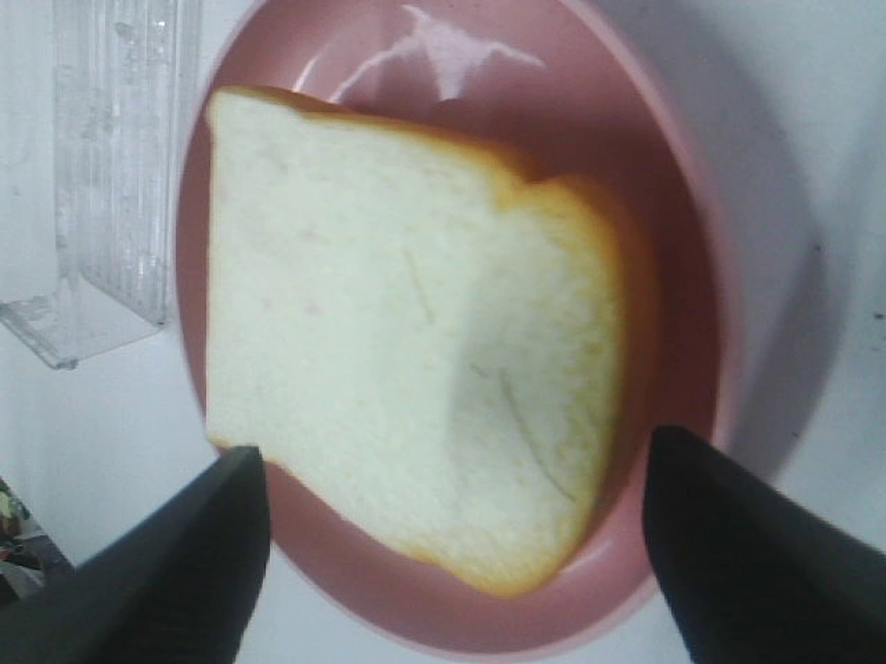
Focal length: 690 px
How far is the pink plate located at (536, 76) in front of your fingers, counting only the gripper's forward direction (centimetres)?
Still 8.8 centimetres.

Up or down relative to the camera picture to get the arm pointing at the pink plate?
Move the hand up.

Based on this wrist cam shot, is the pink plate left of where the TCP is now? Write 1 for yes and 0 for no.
0

